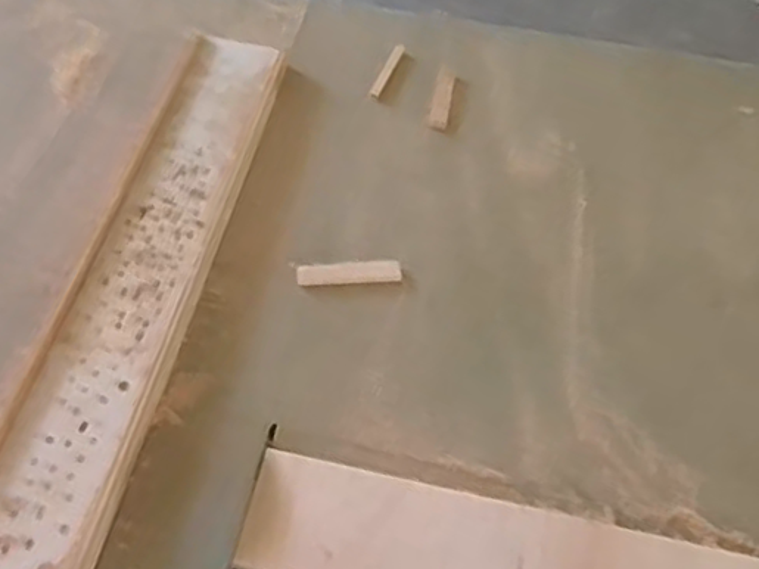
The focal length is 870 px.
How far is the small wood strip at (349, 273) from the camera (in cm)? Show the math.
Edge pixels: (295, 276), (403, 271)
Actual span ≈ 10.3 cm
Apparent span = √((403 − 295)² + (276 − 271)²) = 108 px
Depth = focal length × actual span / apparent span = 870 × 10.3 / 108 = 83.0 cm
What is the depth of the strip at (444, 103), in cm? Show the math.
Edge pixels: (449, 69), (436, 130)
Actual span ≈ 7.3 cm
Apparent span = √((449 − 436)² + (130 − 69)²) = 62 px
Depth = focal length × actual span / apparent span = 870 × 7.3 / 62 = 102.4 cm
